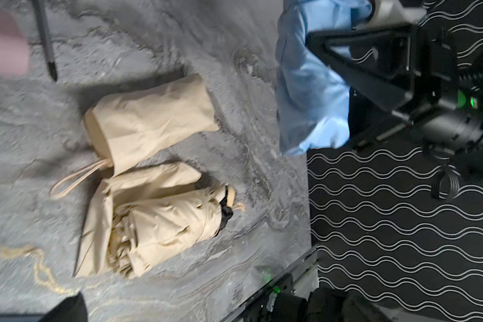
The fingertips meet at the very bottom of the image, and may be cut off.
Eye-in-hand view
Side of the light blue sleeve at (323, 5) with respect to the end effector: left or right? right
How far away along the pointing direction is the light blue sleeve at (323, 5) from the gripper fingertips (cm)? 18.2 cm
For pointing straight at the light blue sleeve at (323, 5), is the needed shift up or down in the camera frame? up
